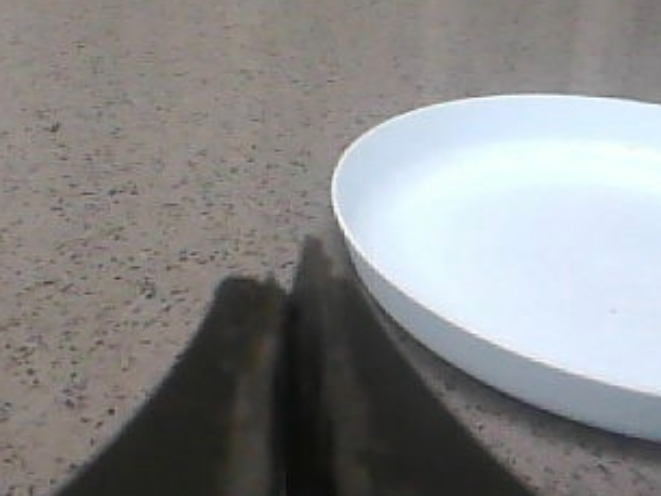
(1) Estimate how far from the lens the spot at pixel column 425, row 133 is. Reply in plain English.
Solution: The spot at pixel column 425, row 133 is at a depth of 376 mm.
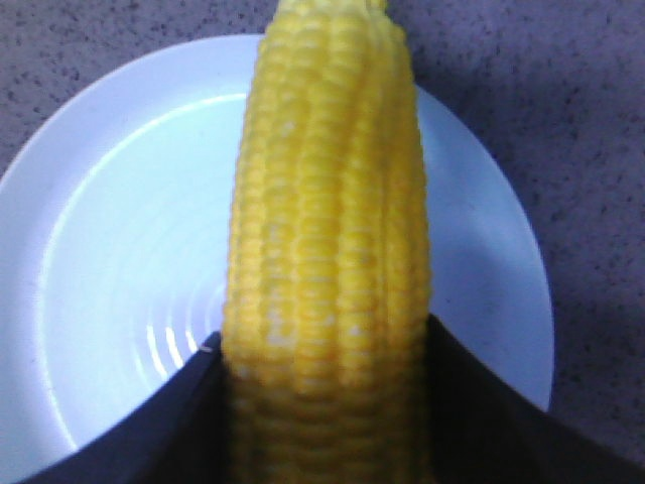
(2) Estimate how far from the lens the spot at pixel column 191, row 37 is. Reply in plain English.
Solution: The spot at pixel column 191, row 37 is at a depth of 182 mm.
